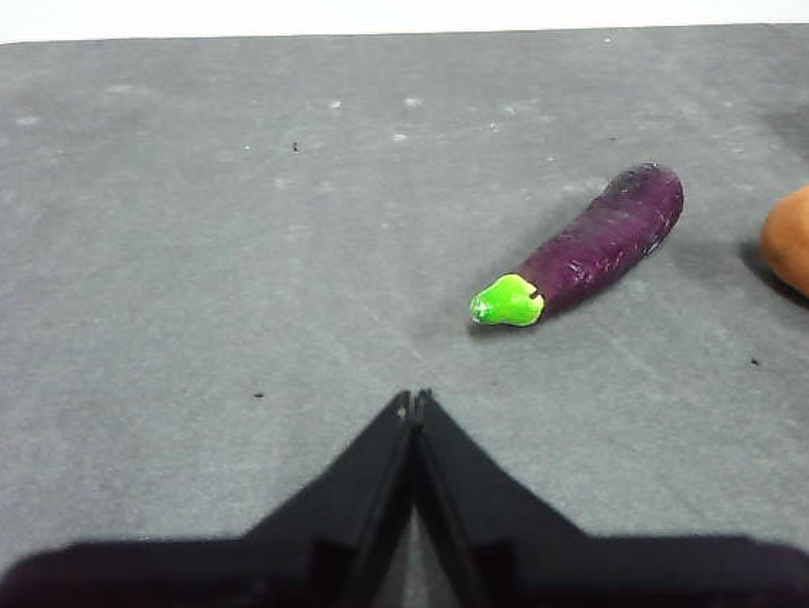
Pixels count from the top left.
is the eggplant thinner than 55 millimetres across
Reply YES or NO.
YES
